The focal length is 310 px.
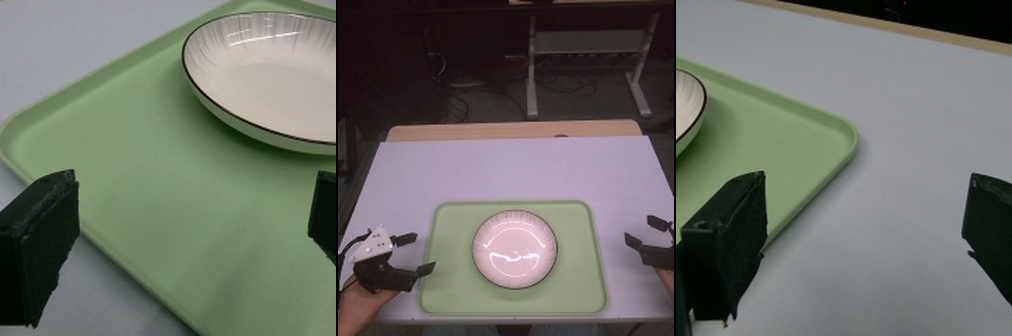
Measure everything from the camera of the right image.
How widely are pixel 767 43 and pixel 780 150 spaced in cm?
22.6

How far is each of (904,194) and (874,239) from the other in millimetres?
44

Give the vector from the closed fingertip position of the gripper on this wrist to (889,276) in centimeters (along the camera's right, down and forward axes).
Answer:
(2.0, 5.5, 5.9)

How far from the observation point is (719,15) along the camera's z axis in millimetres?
496

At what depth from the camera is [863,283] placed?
0.556 feet

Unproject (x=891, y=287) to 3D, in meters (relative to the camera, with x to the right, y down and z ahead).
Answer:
(0.026, 0.066, 0.168)

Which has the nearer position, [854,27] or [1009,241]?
[1009,241]

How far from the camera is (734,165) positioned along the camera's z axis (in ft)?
0.78

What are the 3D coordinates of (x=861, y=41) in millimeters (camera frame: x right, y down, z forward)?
(23, -168, 404)

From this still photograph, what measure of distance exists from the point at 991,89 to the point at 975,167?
12.5 centimetres

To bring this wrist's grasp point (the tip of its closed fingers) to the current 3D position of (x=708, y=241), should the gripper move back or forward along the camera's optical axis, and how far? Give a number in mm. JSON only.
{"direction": "back", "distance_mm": 49}

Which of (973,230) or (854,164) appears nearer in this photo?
(973,230)

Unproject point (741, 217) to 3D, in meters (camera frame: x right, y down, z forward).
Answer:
(-0.026, 0.012, 0.076)

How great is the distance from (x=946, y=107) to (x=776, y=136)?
6.31 inches

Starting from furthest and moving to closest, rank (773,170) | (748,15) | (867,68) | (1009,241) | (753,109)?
(748,15) > (867,68) > (753,109) > (773,170) > (1009,241)

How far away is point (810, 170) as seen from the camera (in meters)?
0.23

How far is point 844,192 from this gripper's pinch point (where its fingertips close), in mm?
105

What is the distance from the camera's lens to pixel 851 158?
242 mm

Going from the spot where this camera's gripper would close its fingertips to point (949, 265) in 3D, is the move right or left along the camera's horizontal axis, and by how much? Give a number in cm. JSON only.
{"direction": "right", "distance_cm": 5.5}

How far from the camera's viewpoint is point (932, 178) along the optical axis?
0.735ft

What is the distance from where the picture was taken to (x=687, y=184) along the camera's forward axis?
224 millimetres

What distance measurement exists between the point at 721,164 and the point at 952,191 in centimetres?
17.6

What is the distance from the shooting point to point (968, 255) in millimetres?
180

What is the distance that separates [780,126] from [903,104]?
0.12 m

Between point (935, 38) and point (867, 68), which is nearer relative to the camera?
point (867, 68)

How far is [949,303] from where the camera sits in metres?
0.16

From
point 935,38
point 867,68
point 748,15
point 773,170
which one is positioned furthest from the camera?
point 748,15
